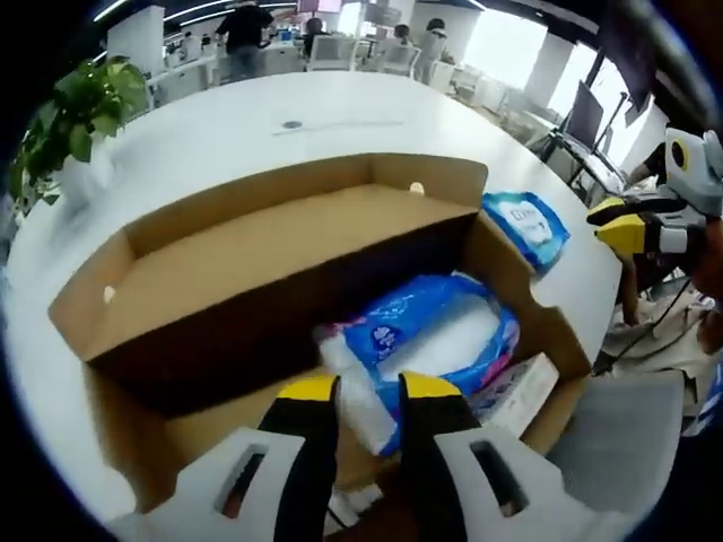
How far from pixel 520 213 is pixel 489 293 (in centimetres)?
17.3

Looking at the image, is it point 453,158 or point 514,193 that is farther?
point 514,193

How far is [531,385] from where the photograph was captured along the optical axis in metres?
0.12

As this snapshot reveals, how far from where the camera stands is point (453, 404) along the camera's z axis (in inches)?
2.95

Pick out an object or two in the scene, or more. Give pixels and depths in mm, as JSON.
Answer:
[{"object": "shoe box", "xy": [282, 260], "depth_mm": 119}]

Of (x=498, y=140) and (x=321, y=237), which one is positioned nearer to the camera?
(x=321, y=237)

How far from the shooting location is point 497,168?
16.29 inches

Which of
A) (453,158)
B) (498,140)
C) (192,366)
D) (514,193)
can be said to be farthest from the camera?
(498,140)

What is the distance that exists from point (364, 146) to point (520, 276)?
31.5 centimetres

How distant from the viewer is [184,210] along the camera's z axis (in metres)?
0.18

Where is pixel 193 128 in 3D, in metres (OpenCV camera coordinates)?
(-0.392, -0.313, 0.350)

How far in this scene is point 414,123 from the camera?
0.46 meters

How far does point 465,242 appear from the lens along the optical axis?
0.18 m

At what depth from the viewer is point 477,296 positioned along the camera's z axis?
0.17m

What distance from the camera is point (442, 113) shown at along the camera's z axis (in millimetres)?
563

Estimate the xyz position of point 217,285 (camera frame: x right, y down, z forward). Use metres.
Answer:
(-0.078, 0.008, 0.103)

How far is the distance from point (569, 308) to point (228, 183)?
1.453ft

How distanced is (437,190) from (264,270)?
6.24 inches
